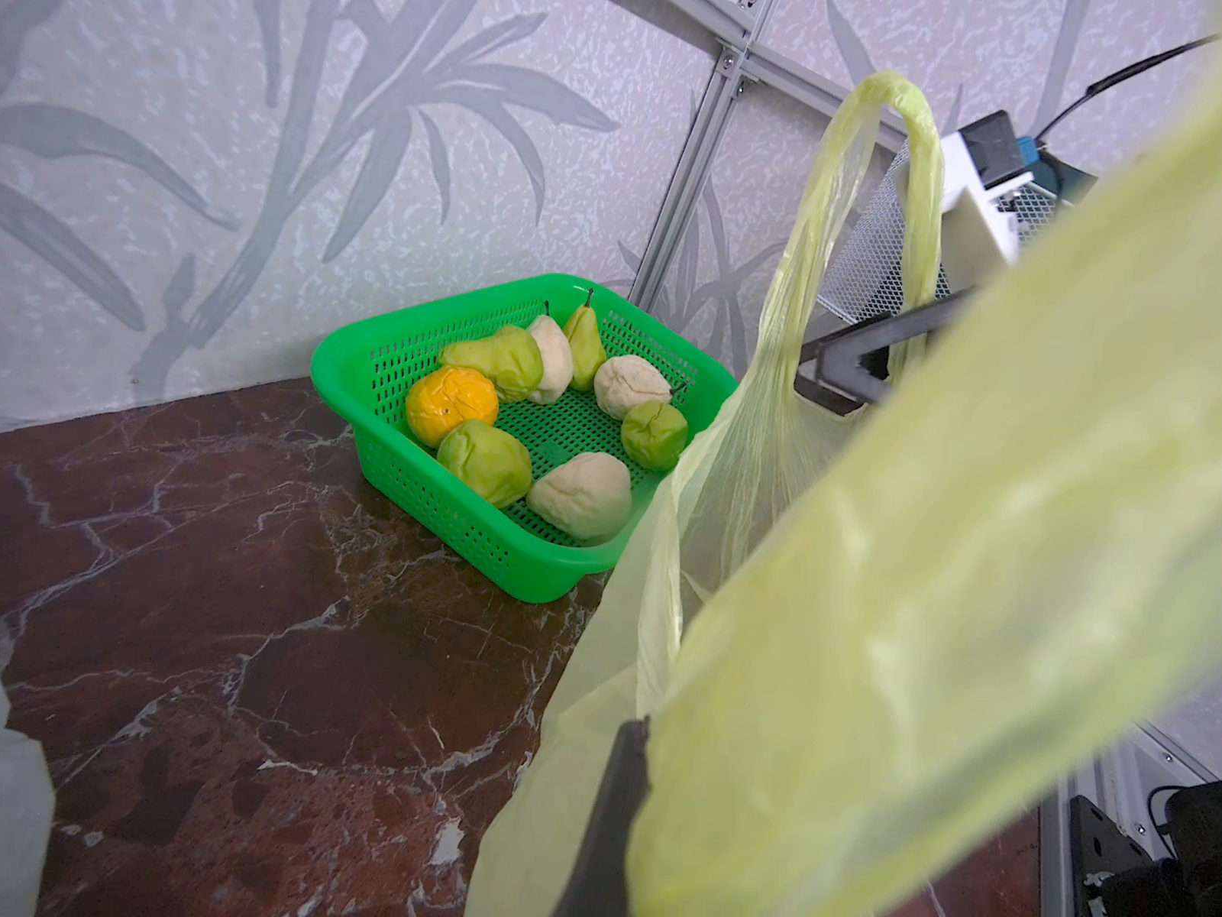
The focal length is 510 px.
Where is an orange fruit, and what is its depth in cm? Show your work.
Position in the image: (452, 396)
Edge pixels: (408, 420), (493, 386)
Apparent size = √((493 − 408)² + (420 − 386)²) = 92 px
Physical size ≈ 7.3 cm
Distance = focal length × physical size / apparent size = 510 × 7.3 / 92 = 40.5 cm
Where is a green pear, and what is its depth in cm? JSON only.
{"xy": [584, 338], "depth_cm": 58.1}
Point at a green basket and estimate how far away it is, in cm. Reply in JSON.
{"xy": [376, 354], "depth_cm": 39.9}
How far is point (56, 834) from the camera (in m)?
0.22
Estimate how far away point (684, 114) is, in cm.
68.2
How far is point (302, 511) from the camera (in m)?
0.37
